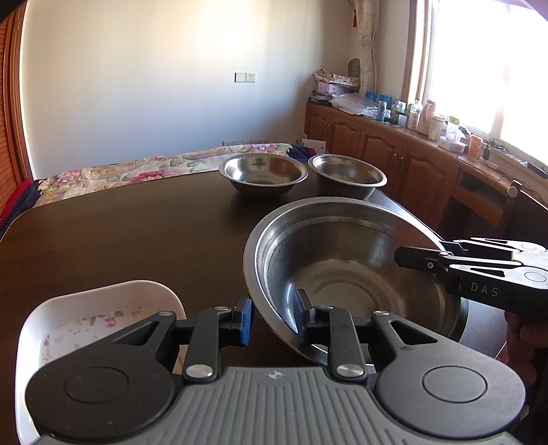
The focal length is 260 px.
Query: At what distance from the camera does the spot at pixel (x=218, y=322) appear? Tell me briefly.
Result: Somewhere near 8.7 centimetres.
Query: At what distance from the camera does the spot at pixel (x=323, y=331) appear? Tell me briefly.
Result: Somewhere near 9.5 centimetres.
Query: At what distance from the camera does the spot at pixel (x=244, y=398) appear? Tell me briefly.
Result: Somewhere near 5.0 centimetres.
Query: At what distance from the camera does the spot at pixel (x=411, y=56) appear? Tell me briefly.
Result: Somewhere near 128.3 centimetres.
Query: At what distance from the camera does the spot at pixel (x=328, y=373) appear? Tell me briefly.
Result: Somewhere near 6.0 centimetres.
Query: At what distance from the camera does the spot at pixel (x=330, y=106) appear? Tell me briefly.
Result: Somewhere near 180.1 centimetres.
Query: How far does the camera sit from the spot at pixel (x=387, y=169)? Tell me briefly.
Result: Looks like 137.8 centimetres.
Query: Between the spot at pixel (x=218, y=322) and the spot at pixel (x=387, y=169), what's the distance? Tell me briefly.
Result: Around 152.4 centimetres.
